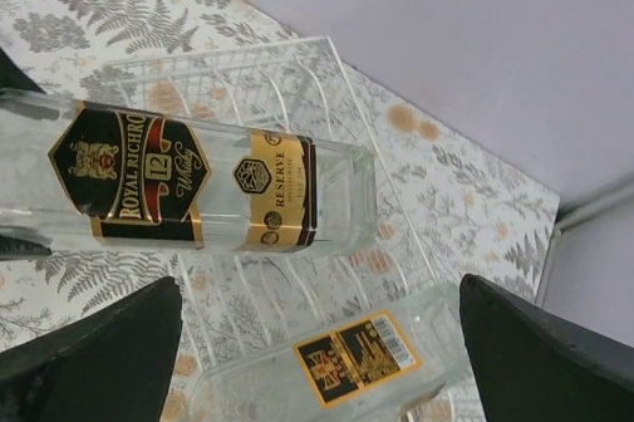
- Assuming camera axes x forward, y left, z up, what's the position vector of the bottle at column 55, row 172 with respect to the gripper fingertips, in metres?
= (0.064, 0.115, 0.042)
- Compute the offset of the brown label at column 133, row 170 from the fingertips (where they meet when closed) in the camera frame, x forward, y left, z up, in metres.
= (0.077, 0.086, 0.045)
